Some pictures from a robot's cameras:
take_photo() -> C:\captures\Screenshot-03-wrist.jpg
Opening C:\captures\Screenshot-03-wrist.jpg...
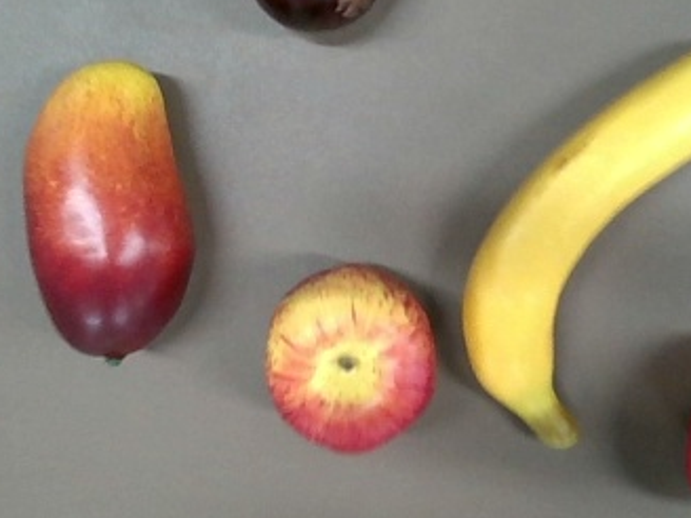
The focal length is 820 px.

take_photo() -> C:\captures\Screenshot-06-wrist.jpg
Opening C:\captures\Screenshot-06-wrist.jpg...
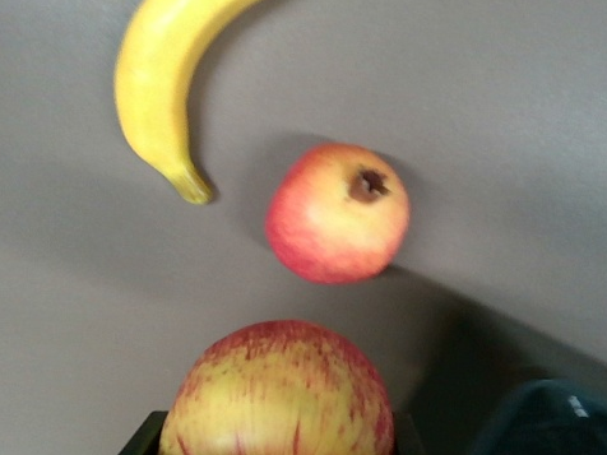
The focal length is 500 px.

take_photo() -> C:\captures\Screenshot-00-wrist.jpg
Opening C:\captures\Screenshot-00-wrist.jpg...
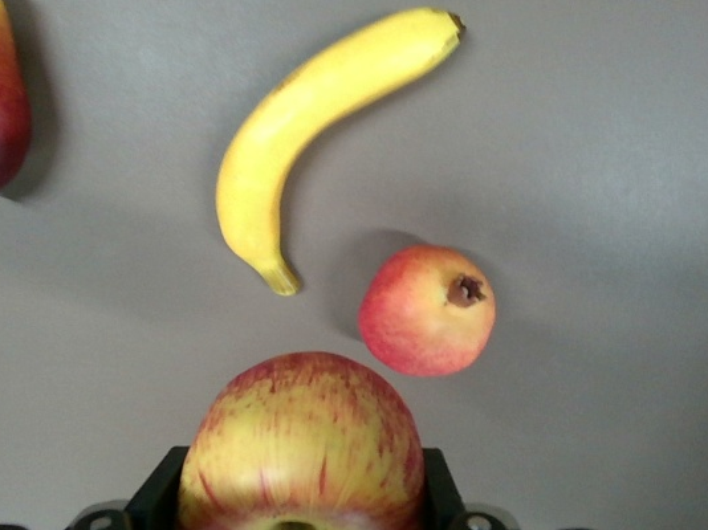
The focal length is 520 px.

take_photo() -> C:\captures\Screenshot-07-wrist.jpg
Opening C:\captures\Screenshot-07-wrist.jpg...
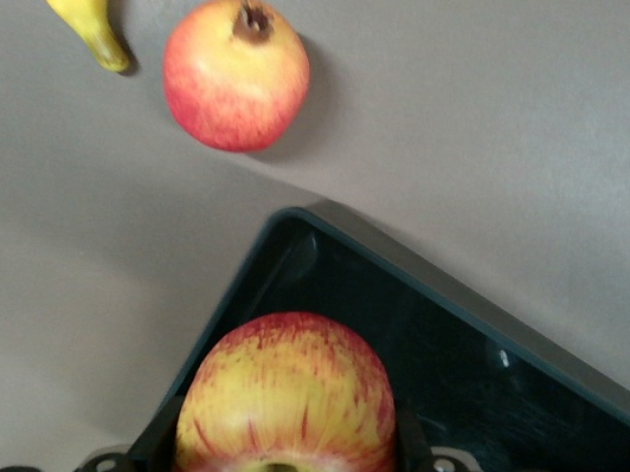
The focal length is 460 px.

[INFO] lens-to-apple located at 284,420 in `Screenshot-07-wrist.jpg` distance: 11.5 centimeters
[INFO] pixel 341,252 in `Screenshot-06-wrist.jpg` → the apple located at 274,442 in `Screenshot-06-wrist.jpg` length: 14.3 centimeters
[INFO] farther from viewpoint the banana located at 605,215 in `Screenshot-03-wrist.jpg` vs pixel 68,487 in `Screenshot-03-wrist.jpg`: Pixel 68,487 in `Screenshot-03-wrist.jpg`
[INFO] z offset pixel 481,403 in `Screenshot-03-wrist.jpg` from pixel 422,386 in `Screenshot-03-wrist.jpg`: 6.2 centimeters
